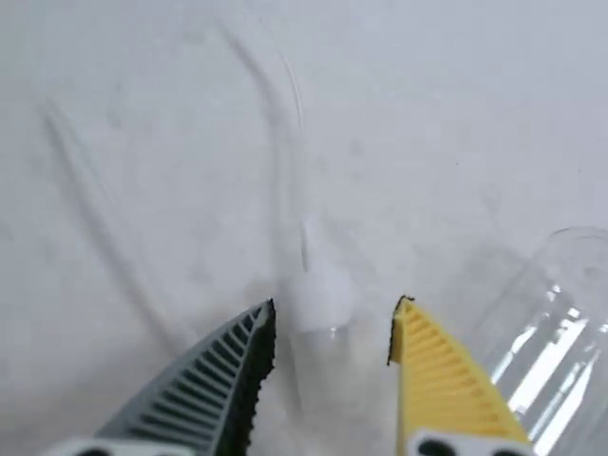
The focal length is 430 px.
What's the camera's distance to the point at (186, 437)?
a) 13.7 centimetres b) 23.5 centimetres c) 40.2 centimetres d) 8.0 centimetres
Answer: d) 8.0 centimetres
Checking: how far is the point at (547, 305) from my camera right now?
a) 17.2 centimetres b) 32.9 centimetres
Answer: a) 17.2 centimetres
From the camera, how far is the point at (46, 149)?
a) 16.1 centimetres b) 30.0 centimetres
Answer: a) 16.1 centimetres
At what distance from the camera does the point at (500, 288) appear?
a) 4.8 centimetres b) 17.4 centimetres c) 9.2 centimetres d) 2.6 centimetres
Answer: b) 17.4 centimetres
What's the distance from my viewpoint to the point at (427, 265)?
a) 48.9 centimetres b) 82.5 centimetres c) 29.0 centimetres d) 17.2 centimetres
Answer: d) 17.2 centimetres
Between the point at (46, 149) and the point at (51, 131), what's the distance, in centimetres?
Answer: 0.8 centimetres
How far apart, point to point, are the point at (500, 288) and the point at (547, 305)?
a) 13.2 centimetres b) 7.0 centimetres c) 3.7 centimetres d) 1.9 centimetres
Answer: d) 1.9 centimetres
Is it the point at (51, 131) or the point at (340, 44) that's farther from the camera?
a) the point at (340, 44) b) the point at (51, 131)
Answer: a) the point at (340, 44)
